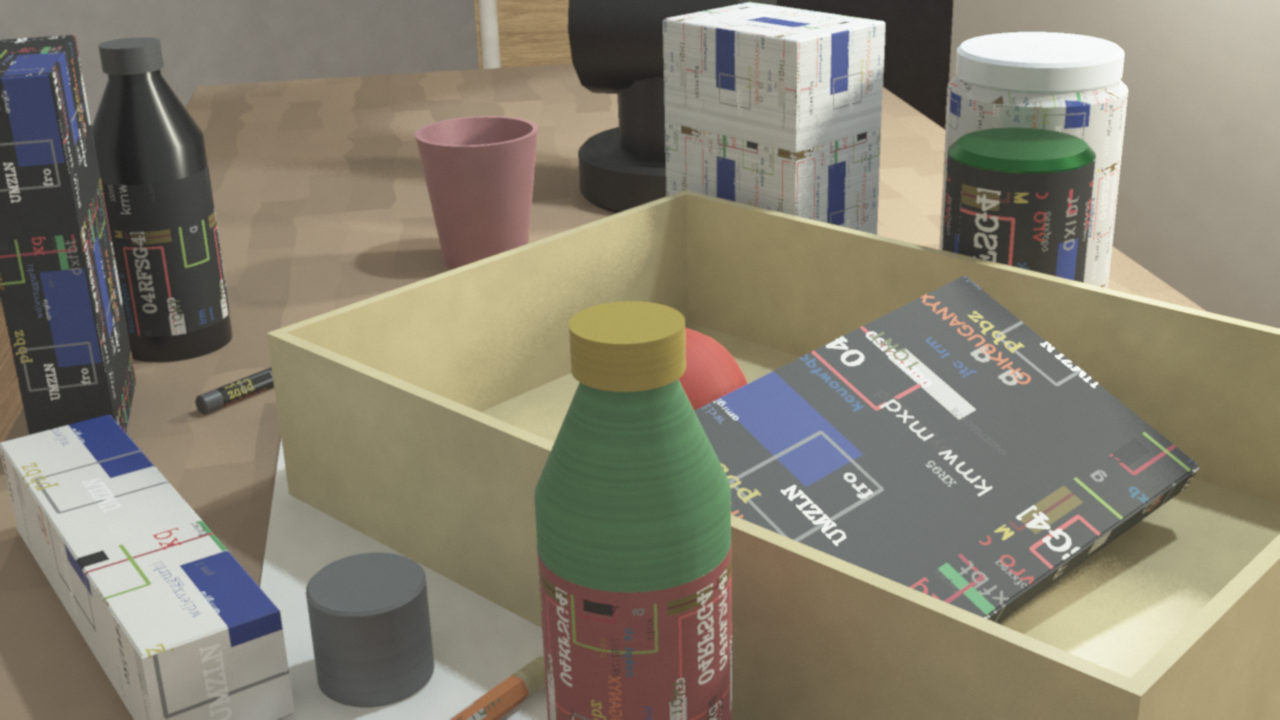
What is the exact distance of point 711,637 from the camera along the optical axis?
1.304 ft

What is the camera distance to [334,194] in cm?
106.4

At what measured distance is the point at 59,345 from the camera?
25.56 inches

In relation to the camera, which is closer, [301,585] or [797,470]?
[797,470]

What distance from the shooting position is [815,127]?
73.5cm

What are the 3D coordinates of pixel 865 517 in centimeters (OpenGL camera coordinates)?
(8.0, -5.6, -52.1)

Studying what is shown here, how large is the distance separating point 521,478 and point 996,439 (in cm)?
18.3

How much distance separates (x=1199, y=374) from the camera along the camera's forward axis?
60.5cm

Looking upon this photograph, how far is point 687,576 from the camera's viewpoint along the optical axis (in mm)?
384

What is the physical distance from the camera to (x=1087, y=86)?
70.3 cm

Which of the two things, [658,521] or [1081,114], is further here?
[1081,114]

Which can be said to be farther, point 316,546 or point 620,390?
point 316,546

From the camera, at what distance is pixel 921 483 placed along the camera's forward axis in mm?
537

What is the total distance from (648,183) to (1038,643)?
628mm

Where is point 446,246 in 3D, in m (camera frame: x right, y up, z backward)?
(-0.118, 0.069, -0.900)

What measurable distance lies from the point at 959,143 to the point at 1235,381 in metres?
0.166

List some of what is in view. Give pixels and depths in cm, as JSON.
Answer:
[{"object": "book", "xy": [944, 453], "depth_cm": 55.0}, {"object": "bottle", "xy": [159, 209], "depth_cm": 75.1}]

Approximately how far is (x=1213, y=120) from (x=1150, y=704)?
0.766 metres
